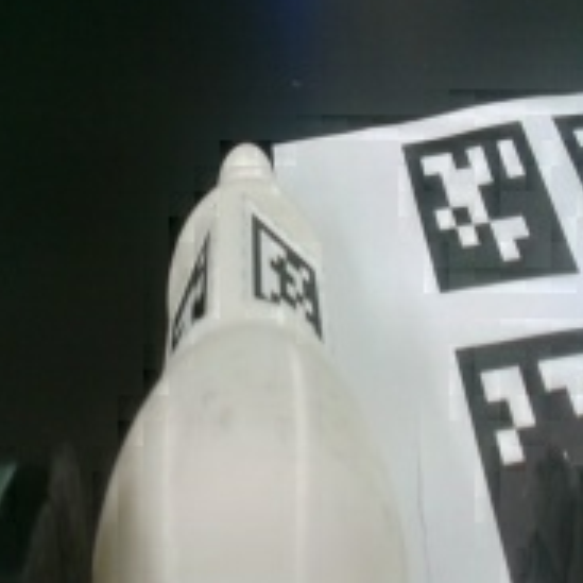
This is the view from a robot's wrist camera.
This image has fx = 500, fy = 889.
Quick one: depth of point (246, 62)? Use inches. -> 9.4
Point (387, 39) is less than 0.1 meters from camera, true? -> No.
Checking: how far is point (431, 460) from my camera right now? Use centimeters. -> 14.6
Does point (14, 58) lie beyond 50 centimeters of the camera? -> No.
